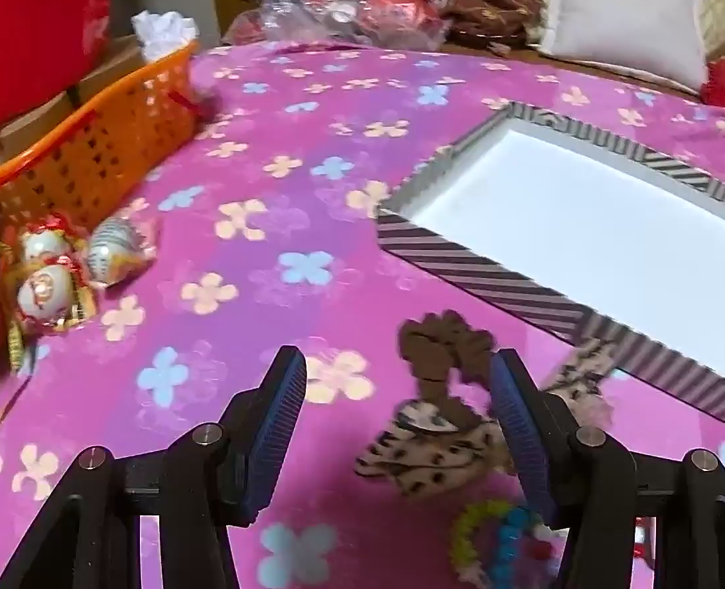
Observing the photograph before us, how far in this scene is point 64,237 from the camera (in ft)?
0.930

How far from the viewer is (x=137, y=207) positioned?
1.183 feet

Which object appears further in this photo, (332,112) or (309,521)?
(332,112)

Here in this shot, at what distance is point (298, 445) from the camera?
0.201 meters

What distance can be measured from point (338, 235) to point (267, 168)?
13.4 cm

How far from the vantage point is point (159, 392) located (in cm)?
22.7

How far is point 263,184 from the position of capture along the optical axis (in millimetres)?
364

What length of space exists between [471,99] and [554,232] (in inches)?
10.32

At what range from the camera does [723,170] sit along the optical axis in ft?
1.082

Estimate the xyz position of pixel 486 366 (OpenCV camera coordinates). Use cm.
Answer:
(6.2, 3.7, 19.8)

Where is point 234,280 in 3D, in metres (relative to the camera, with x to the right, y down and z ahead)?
(-0.092, -0.009, 0.283)

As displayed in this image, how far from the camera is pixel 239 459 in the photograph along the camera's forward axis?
0.252 ft

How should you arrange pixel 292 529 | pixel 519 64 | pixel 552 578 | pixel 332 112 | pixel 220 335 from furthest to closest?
1. pixel 519 64
2. pixel 332 112
3. pixel 220 335
4. pixel 292 529
5. pixel 552 578

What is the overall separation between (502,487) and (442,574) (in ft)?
0.170

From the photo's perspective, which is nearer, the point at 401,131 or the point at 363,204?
the point at 363,204

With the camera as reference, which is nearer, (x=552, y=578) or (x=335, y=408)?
(x=552, y=578)

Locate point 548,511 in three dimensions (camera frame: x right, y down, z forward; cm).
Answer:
(3.5, 4.4, 6.6)

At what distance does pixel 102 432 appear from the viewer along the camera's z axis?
0.683 ft

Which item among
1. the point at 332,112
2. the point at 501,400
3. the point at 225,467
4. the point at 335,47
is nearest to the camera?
the point at 225,467

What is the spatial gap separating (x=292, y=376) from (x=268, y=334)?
0.146m

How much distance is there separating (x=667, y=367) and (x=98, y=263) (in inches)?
15.01

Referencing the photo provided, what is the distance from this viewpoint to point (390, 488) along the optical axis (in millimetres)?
181

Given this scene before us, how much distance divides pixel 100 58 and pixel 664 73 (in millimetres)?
979
